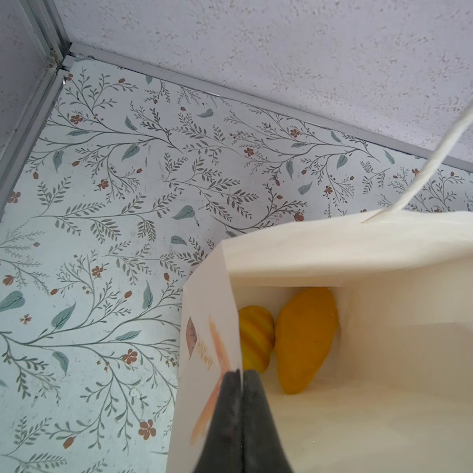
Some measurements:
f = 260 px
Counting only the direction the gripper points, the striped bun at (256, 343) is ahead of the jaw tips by 14.9 centimetres.
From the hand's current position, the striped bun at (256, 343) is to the right.
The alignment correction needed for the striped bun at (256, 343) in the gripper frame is 1.9 centimetres to the right and 14.4 centimetres down.
